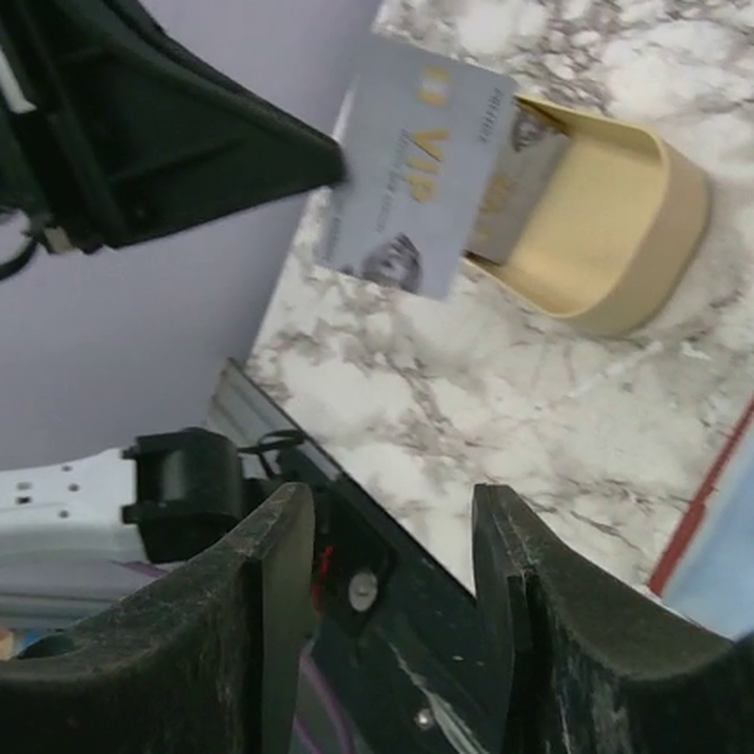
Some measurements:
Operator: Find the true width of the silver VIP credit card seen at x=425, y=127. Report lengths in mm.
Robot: Roughly 51 millimeters.
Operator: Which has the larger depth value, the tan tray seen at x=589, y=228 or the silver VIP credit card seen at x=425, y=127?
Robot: The tan tray.
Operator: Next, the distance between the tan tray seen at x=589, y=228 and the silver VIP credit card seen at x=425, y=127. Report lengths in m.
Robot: Roughly 0.197 meters.
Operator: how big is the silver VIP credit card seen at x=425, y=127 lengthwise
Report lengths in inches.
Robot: Roughly 3.1 inches.
